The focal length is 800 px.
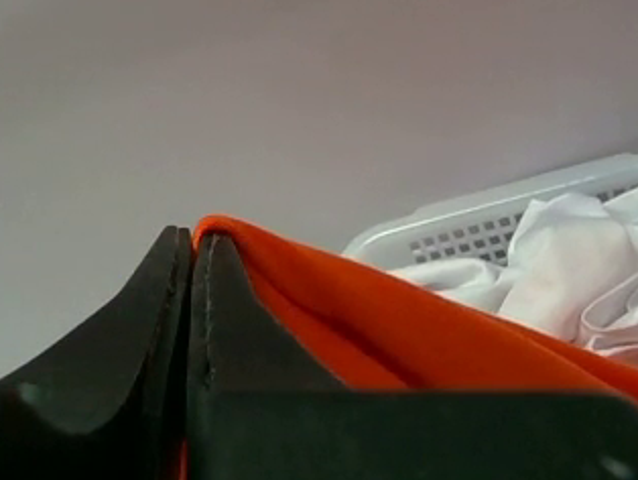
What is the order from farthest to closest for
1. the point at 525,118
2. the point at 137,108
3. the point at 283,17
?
the point at 525,118, the point at 137,108, the point at 283,17

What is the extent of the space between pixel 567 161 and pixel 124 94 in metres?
0.288

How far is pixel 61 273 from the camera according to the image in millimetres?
582

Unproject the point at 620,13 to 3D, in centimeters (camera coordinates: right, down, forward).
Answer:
(15.9, -12.1, 43.0)

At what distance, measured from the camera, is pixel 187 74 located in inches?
17.14

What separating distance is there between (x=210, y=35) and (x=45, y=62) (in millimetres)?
92

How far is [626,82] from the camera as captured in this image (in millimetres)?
475

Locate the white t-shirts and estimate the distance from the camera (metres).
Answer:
[582, 251], 0.497 metres

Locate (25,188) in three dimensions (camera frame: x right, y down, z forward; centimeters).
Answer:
(-19.1, -3.3, 50.0)

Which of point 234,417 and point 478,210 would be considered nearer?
point 234,417

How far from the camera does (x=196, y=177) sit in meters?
0.510

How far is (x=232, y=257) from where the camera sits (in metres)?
0.126

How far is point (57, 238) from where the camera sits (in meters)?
0.547

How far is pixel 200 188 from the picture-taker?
1.700 feet

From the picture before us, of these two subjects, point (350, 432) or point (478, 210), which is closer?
point (350, 432)

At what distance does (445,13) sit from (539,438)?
0.408m

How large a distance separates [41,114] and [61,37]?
6.2cm

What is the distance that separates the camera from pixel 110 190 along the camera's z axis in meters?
0.511
